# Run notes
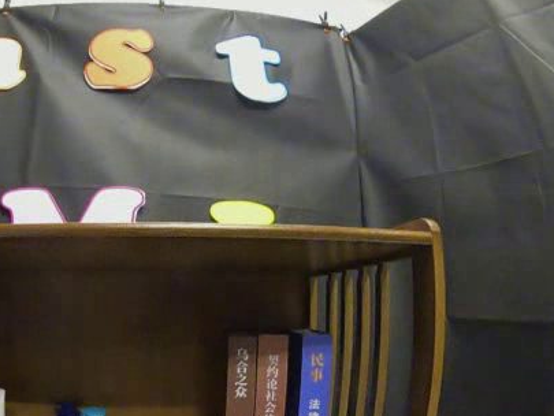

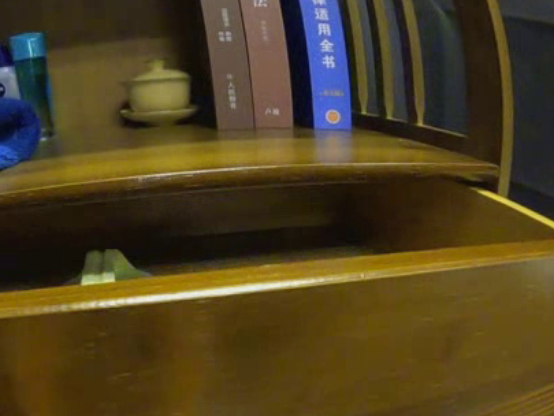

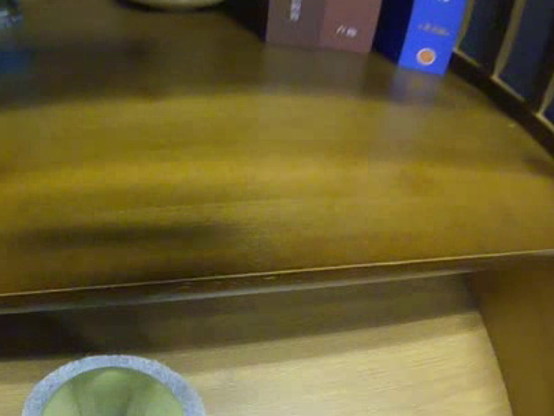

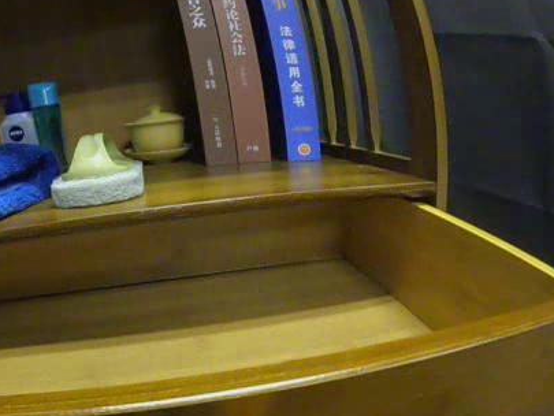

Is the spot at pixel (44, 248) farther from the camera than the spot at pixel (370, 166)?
Nope
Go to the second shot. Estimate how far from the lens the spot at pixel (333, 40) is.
Approx. 0.405 m
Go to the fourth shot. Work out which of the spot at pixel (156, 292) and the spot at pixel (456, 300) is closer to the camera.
The spot at pixel (456, 300)
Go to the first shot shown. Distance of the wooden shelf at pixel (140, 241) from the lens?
Approx. 0.383 m
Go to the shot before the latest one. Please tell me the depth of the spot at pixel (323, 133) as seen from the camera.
Approx. 0.196 m
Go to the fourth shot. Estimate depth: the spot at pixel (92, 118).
Approx. 0.590 m
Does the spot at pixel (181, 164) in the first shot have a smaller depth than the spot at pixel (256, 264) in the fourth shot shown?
Nope
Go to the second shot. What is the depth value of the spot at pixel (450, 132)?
Approx. 0.348 m
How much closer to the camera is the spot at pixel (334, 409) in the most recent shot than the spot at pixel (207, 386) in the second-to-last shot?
0.091 m
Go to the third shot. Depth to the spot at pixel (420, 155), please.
Approx. 0.202 m
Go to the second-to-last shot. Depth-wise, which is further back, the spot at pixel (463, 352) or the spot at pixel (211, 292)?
The spot at pixel (463, 352)
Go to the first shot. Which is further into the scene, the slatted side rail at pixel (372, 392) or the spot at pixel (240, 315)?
The spot at pixel (240, 315)
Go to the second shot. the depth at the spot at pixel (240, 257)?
Approx. 0.329 m
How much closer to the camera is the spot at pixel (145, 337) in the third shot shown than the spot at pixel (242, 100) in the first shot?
1.057 m
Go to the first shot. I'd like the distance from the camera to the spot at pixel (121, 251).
Approx. 0.439 m
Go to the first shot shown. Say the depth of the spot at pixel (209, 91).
Approx. 1.261 m
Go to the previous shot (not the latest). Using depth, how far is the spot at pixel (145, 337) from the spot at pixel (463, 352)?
Approx. 0.211 m
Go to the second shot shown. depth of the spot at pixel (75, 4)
Approx. 0.473 m
